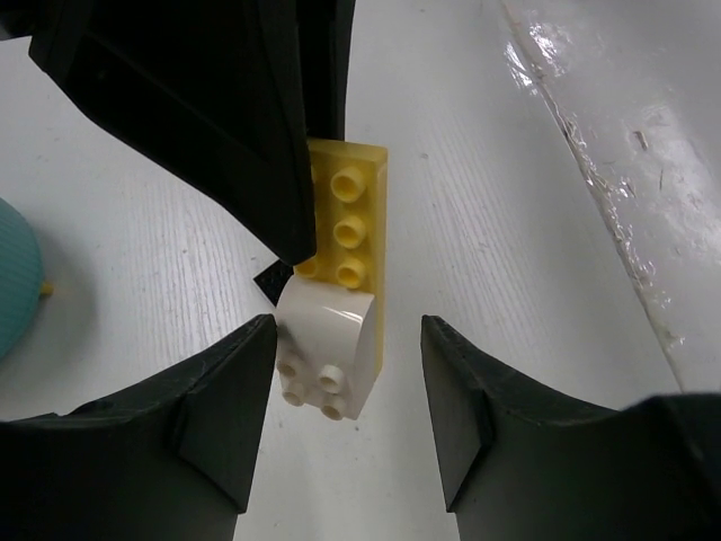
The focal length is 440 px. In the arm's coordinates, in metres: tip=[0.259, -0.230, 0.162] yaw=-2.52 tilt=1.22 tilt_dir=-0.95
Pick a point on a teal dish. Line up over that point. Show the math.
Teal dish: at (20, 264)
Spot straight below the gripper: (346, 324)
Error right in the picture ≈ -0.207 m
Error up in the picture ≈ 0.063 m
Picture right, in the arm's axes = (cos(yaw), sin(yaw)) = (cos(-2.52), sin(-2.52)) = (-0.813, -0.582)
Picture up, in the arm's axes = (-sin(yaw), cos(yaw)) = (0.582, -0.813)
Move = error right × picture right + error up × picture up = -0.207 × (-0.813, -0.582) + 0.063 × (0.582, -0.813) = (0.205, 0.069) m
Target = tip + move = (0.259, -0.230) + (0.205, 0.069) = (0.464, -0.161) m
Distance to move = √(0.205² + 0.069²) = 0.216 m
Lined up before the move (within 0.02 m)? 0.216 ≥ 0.02, so no
